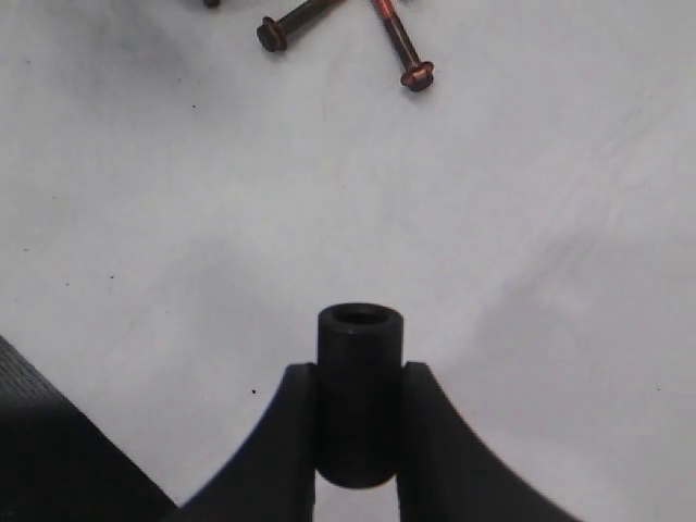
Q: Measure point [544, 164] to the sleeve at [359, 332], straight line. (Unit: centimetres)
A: 25.0 centimeters.
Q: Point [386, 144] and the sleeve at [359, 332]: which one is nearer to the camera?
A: The sleeve at [359, 332].
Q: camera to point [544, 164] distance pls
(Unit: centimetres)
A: 32.0 centimeters.
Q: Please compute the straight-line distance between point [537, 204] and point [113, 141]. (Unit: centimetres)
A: 24.8 centimeters.
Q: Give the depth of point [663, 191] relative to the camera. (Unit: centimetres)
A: 32.2 centimeters.
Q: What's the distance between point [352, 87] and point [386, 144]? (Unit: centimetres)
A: 3.9 centimeters.
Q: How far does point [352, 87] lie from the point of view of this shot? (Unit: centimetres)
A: 31.8 centimeters.
